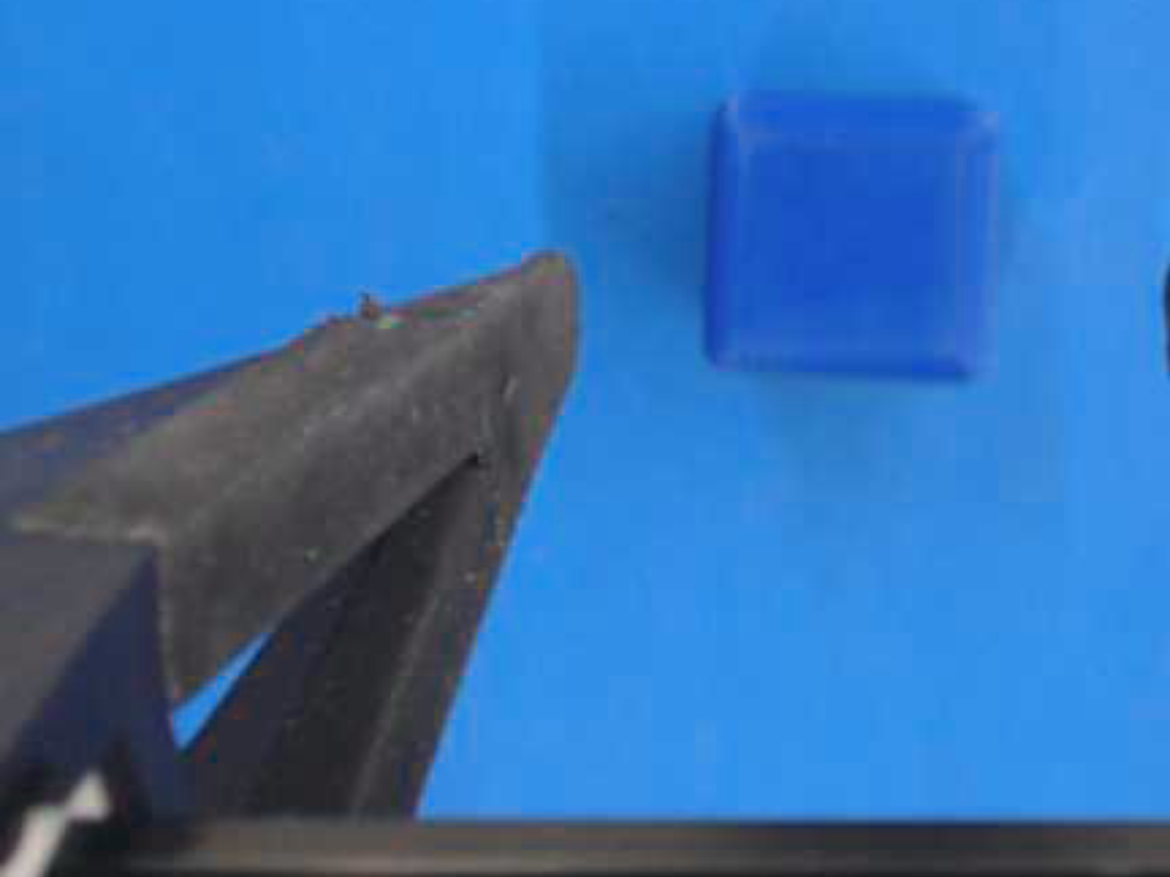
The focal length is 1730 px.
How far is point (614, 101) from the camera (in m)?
0.28
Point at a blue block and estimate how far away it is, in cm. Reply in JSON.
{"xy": [853, 202], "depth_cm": 23.6}
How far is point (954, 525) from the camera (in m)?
0.28
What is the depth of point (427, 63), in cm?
27.8
